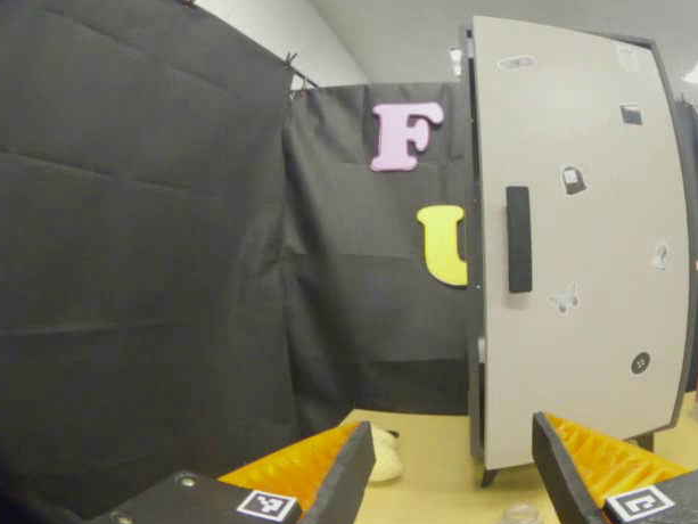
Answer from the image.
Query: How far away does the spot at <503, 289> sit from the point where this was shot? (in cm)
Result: 42.7 cm
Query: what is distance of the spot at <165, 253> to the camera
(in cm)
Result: 85.9 cm
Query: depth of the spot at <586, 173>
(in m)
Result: 0.409 m
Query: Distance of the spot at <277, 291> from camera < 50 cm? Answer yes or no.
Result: no
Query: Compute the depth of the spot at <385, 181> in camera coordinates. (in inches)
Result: 48.8 in
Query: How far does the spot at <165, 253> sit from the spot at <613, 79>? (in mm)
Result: 1051 mm
